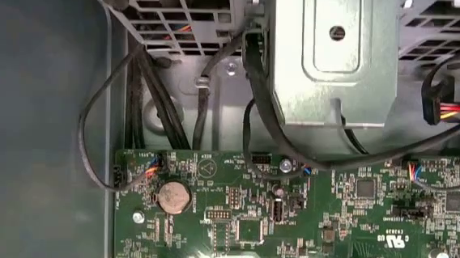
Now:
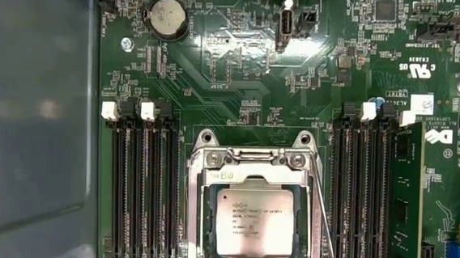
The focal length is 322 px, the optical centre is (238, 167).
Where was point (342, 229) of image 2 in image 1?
out of view
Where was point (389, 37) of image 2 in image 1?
[369, 212]
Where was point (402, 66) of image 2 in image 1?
[379, 237]
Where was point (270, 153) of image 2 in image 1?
out of view
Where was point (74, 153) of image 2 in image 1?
out of view
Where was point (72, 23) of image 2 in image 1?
[91, 219]
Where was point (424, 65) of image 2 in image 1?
[399, 237]
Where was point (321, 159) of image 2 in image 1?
out of view
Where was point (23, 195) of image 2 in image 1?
out of view
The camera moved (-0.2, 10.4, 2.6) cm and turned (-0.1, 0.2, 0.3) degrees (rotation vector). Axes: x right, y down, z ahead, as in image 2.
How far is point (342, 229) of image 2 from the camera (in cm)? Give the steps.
Same point in image 1: out of view, so can't triangulate
Depth ≈ 18.5 cm
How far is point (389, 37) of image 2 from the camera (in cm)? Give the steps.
Same point in image 1: (369, 212)
Lens distortion: small
Corrected for the turn = (369, 212) rotated by (0.1, -0.2, -0.3) degrees = (368, 211)
Disparity in y = 211 − 37 = 174 px
Pixels from centre = 211 − 167 = 44 px
Depth = (focal length × move down − pixels from centre × move ahead) / disparity = (322 × 10.4 − 44 × 2.6) / 174 = (3348.8 − 114.4) / 174 = 3234.4 / 174 = 18.6 cm
